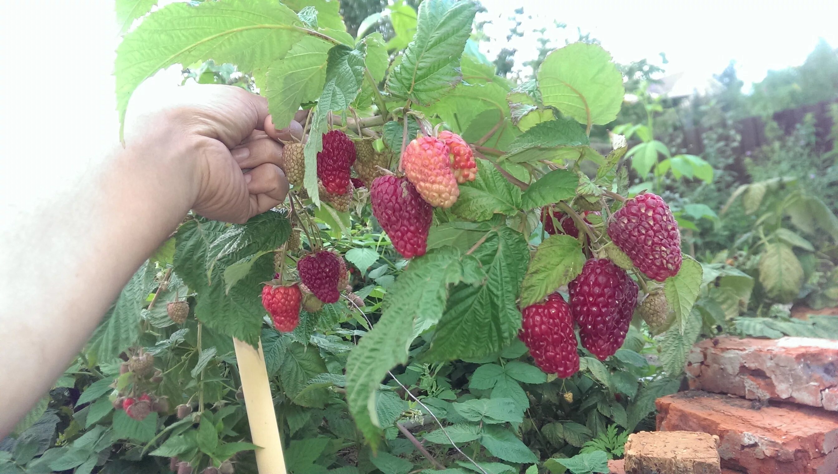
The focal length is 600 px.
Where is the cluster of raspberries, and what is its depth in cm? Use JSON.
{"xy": [604, 287], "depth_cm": 23.7}
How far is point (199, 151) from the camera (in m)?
0.306
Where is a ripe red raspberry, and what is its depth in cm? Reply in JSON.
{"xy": [603, 305], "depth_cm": 24.0}
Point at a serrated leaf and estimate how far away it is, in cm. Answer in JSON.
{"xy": [398, 331], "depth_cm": 19.6}
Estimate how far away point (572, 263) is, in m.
0.238
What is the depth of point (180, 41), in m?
0.244
